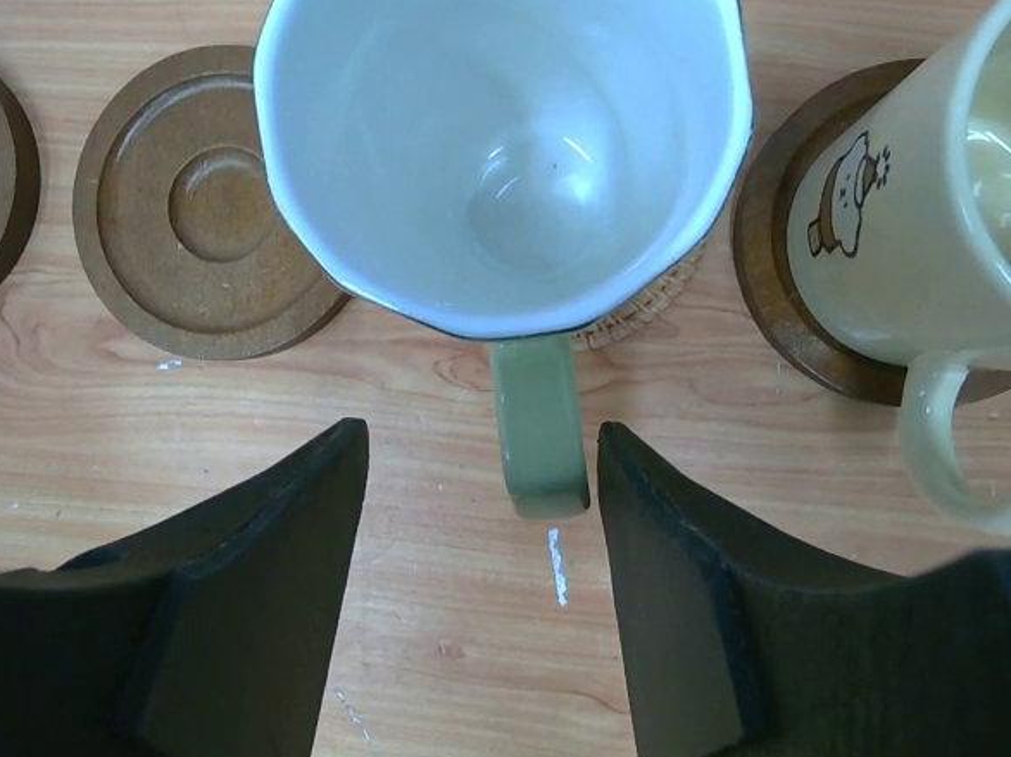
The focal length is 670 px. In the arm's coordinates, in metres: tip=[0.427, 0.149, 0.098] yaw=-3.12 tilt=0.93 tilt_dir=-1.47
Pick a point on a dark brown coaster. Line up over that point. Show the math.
Dark brown coaster: pixel (194, 259)
Where the gripper would land: (513, 421)
Gap right in the picture ≈ -0.111 m
Gap up in the picture ≈ 0.055 m
Picture right, in the arm's axes = (cos(yaw), sin(yaw)) = (cos(-3.12), sin(-3.12)) = (-1.000, -0.022)
Picture up, in the arm's axes = (-sin(yaw), cos(yaw)) = (0.022, -1.000)
Move = gap right * picture right + gap up * picture up = -0.111 * (-1.000, -0.022) + 0.055 * (0.022, -1.000) = (0.112, -0.053) m
New position = tip + move = (0.427, 0.149) + (0.112, -0.053) = (0.539, 0.096) m
Distance to move = sqrt(0.112^2 + (-0.053)^2) = 0.124 m
Lined up before moving (within 0.02 m)? 0.124 >= 0.02, so no
